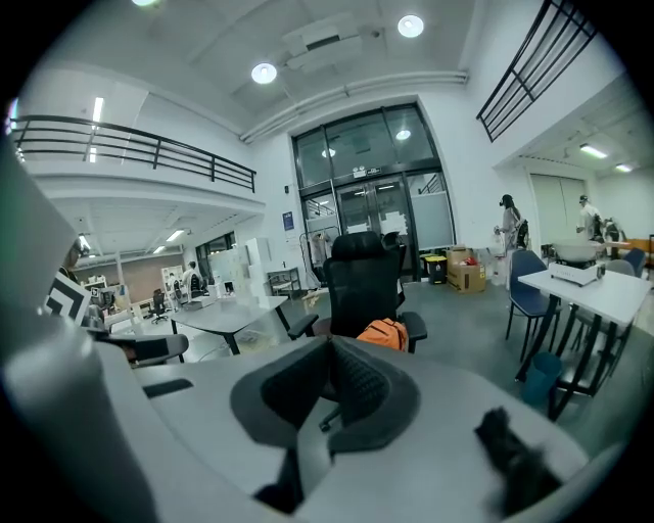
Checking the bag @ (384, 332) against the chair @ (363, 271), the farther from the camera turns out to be the chair.
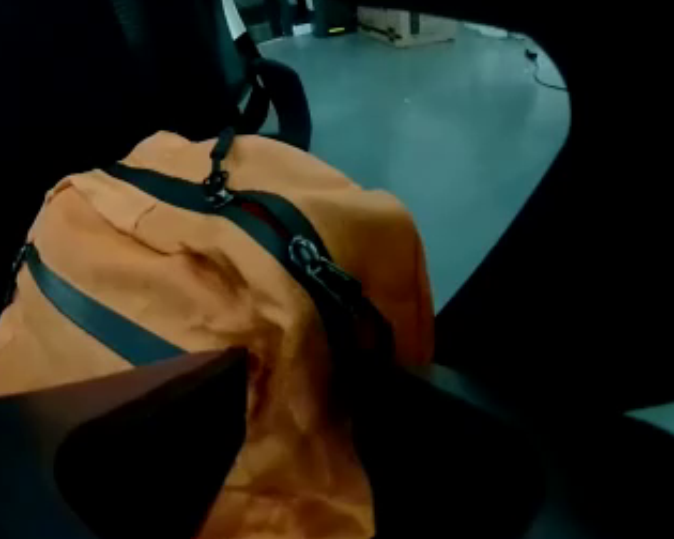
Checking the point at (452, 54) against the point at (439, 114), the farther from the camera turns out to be the point at (452, 54).
